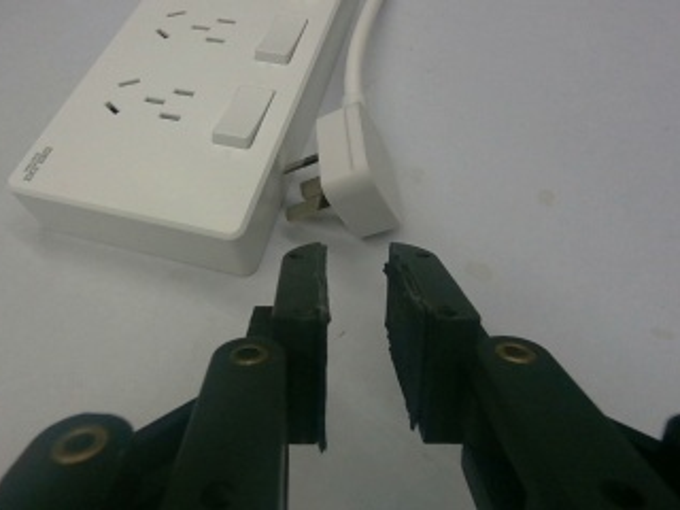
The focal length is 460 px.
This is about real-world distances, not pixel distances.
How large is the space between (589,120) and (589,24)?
6.6 cm

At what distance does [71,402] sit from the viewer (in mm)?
137

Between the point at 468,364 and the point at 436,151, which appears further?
the point at 436,151

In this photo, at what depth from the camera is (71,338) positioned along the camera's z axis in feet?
0.482

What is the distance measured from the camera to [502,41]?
0.726 ft

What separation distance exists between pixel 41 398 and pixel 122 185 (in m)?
0.071

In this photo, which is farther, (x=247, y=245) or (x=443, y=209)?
(x=443, y=209)

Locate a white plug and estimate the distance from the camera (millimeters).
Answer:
(353, 177), 137 millimeters

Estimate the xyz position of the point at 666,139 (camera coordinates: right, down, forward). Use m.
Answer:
(0.131, -0.047, 0.192)

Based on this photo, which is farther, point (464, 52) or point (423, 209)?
point (464, 52)

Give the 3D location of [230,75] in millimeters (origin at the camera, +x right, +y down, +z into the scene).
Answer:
(-42, -68, 173)

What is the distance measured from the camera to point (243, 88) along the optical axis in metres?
0.169

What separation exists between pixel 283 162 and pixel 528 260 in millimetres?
92

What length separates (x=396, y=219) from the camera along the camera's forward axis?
0.507 ft

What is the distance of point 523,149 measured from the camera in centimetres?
18.8

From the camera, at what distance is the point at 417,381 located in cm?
7.9

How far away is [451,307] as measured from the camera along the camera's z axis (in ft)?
0.253

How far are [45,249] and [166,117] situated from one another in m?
0.066
